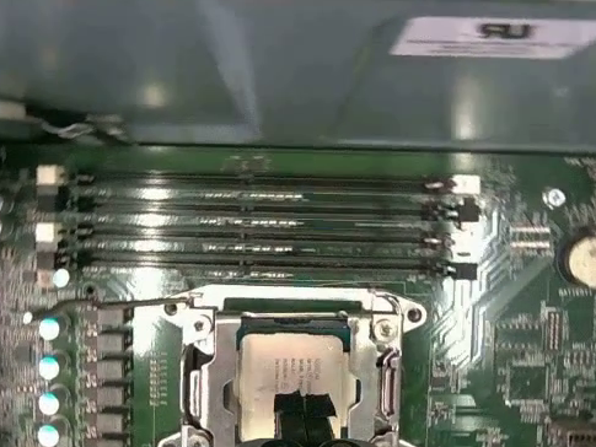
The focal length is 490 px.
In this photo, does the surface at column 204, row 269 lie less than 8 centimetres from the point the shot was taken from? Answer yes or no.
no

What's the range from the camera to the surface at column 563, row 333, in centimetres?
19.4 centimetres

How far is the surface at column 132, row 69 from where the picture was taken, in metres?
0.106 metres

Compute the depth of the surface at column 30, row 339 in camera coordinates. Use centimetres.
18.7 centimetres

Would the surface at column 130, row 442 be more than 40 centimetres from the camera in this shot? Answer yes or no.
no

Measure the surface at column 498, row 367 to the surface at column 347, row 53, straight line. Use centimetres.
15.4 centimetres

